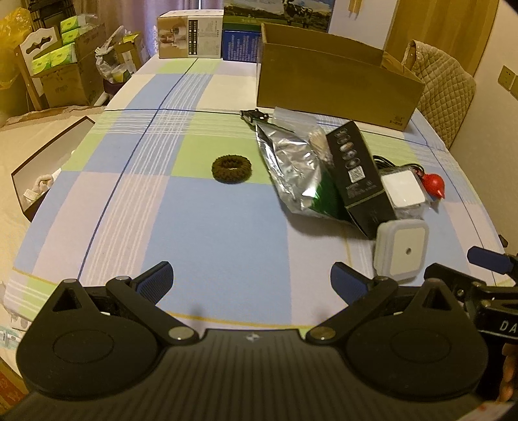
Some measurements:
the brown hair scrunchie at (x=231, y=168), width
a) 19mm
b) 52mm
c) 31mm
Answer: b)
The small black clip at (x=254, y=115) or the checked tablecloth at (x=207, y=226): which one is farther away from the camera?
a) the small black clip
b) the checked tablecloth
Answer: a)
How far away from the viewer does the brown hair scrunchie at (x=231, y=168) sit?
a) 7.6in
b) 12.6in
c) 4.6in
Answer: b)
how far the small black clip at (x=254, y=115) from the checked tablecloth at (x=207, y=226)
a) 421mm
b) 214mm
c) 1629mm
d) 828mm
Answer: b)
